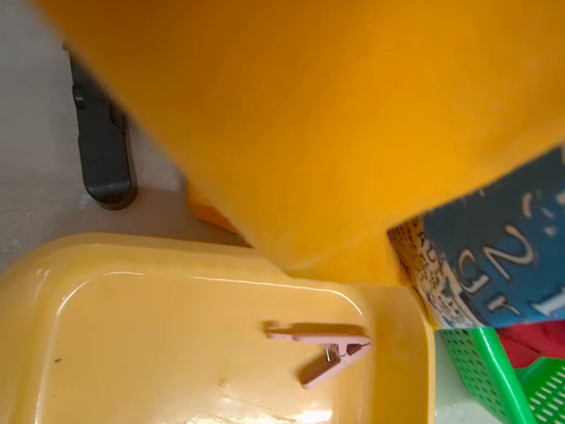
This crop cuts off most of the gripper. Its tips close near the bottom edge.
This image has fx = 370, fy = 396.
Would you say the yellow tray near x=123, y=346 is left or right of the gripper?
Left.
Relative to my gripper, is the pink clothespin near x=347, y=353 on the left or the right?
Right.
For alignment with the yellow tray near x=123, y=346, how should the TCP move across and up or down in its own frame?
11.6 centimetres to the left and 8.4 centimetres down.
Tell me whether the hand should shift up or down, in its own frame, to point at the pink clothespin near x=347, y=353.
Down.
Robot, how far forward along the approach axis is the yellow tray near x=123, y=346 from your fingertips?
10.4 centimetres.
